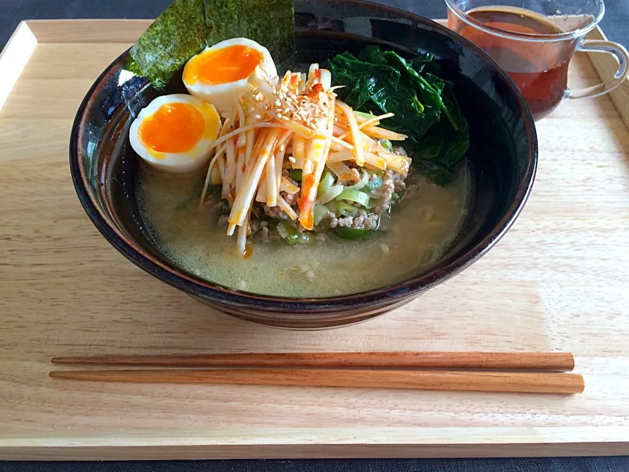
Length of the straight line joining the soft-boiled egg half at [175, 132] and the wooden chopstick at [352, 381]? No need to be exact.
About 15 cm.

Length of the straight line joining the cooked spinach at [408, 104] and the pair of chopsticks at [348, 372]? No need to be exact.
About 14 cm.

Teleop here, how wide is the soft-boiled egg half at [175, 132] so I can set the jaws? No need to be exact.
About 4 cm.

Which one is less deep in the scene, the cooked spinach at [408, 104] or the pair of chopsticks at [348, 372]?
The pair of chopsticks.

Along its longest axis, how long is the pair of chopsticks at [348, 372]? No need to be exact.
About 22 cm.

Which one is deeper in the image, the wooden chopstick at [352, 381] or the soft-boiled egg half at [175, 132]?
The soft-boiled egg half.

